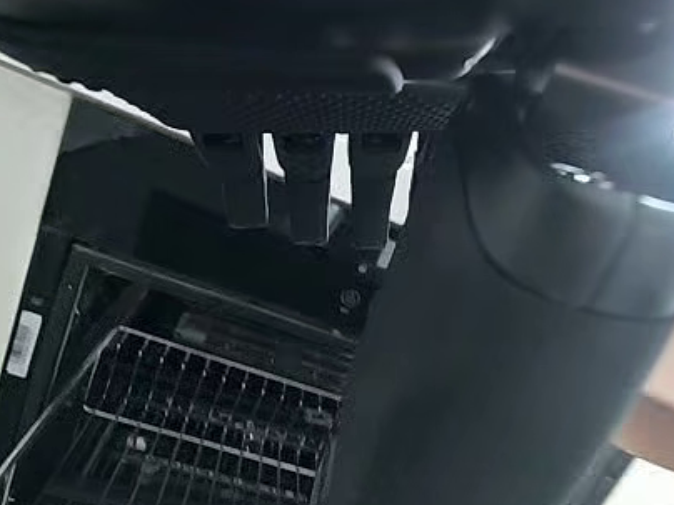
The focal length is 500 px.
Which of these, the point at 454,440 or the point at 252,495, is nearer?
the point at 454,440

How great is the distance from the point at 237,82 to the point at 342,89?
1.3cm

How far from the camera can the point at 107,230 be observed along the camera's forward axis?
0.405m

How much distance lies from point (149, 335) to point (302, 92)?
42.9 centimetres

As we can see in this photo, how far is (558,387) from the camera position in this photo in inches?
2.65

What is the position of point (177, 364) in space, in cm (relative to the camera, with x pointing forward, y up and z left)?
(47.0, -10.1, 14.5)

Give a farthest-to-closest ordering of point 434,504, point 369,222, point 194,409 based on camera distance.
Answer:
1. point 194,409
2. point 369,222
3. point 434,504

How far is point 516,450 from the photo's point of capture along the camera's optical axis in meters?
0.073

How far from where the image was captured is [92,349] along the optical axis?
0.444m

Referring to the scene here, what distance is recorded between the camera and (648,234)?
2.26 inches

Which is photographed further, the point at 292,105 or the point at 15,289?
the point at 15,289

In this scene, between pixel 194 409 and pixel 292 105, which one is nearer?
pixel 292 105

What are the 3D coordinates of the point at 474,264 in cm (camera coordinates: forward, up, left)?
(6.4, -0.1, -1.8)

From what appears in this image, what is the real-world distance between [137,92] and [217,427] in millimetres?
480

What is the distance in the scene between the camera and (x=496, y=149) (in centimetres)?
5.9

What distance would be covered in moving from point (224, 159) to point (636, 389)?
0.100 m

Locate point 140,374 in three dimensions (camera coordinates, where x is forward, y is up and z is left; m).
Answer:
(0.465, -0.109, 0.176)

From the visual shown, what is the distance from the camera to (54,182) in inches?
15.13

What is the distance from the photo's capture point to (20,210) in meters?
0.393

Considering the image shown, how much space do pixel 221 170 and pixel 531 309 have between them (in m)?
0.095

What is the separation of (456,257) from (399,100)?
2.5 centimetres

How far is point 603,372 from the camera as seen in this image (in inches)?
2.61

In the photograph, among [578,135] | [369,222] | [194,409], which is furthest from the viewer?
[194,409]
